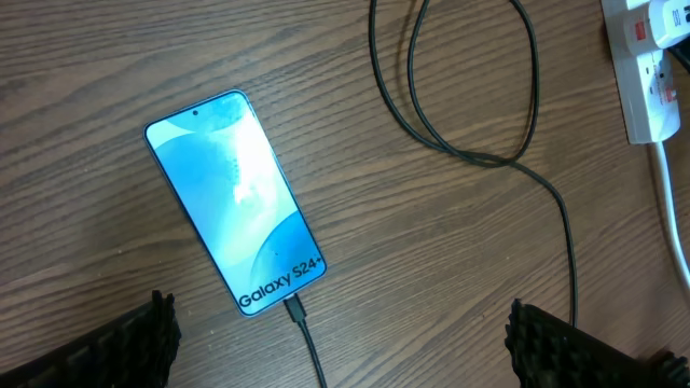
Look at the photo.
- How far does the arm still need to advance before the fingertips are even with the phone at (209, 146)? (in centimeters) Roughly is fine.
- Estimated 17 cm.
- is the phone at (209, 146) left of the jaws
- Yep.
